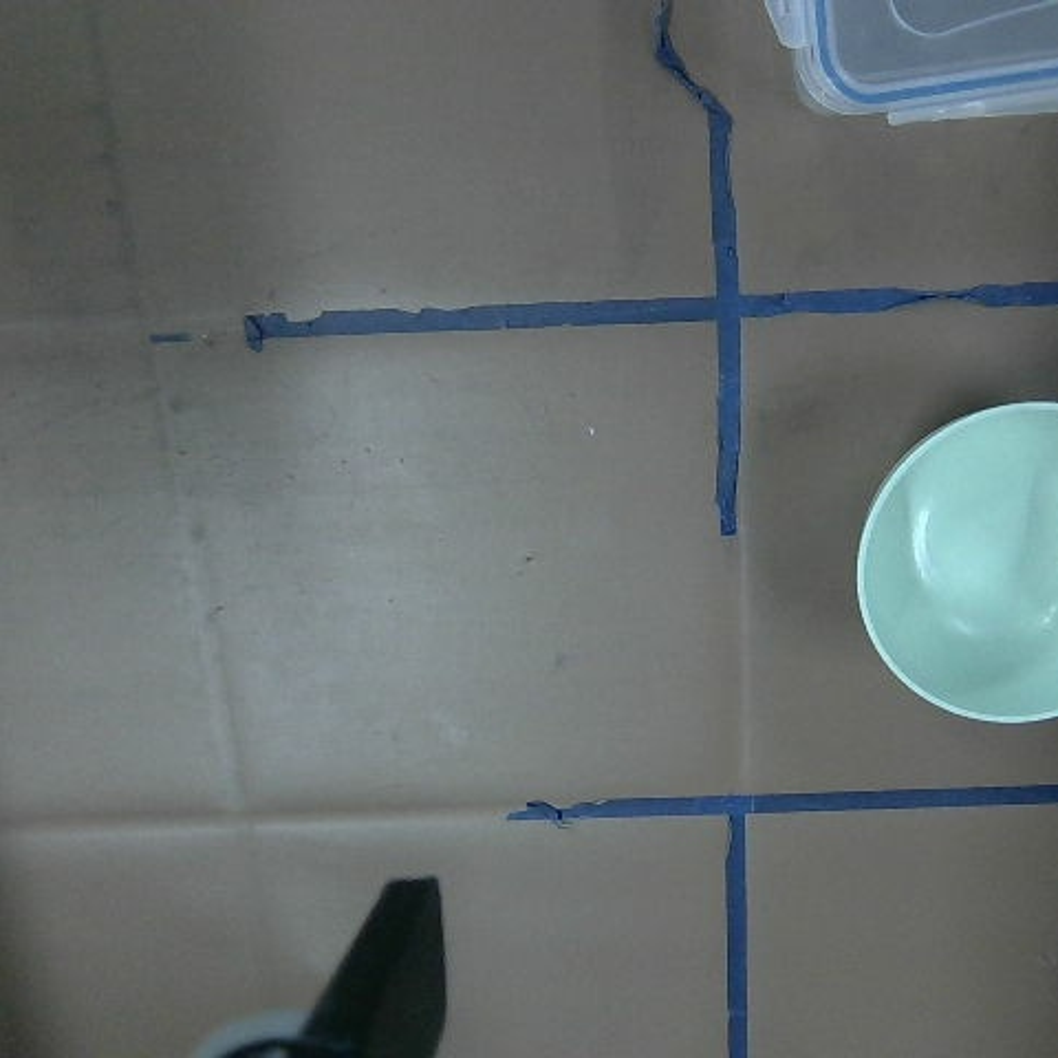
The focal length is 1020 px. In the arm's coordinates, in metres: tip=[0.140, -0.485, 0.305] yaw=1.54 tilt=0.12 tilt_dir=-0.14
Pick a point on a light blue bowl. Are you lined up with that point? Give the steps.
Light blue bowl: at (1028, 538)
Where the gripper would land: (710, 516)
Offset right in the picture ≈ 0.143 m
Offset up in the picture ≈ -0.011 m
Picture right, in the arm's axes = (cos(yaw), sin(yaw)) = (cos(1.54), sin(1.54)) = (0.031, 1.000)
Picture up, in the arm's axes = (-sin(yaw), cos(yaw)) = (-1.000, 0.031)
Move = offset right × picture right + offset up × picture up = 0.143 × (0.031, 1.000) + (-0.011) × (-1.000, 0.031) = (0.015, 0.143) m
Target = tip + move = (0.140, -0.485) + (0.015, 0.143) = (0.155, -0.342) m
Distance to move = √(0.015² + 0.143²) = 0.144 m
Lined up (within 0.02 m)? 0.144 ≥ 0.02, so no
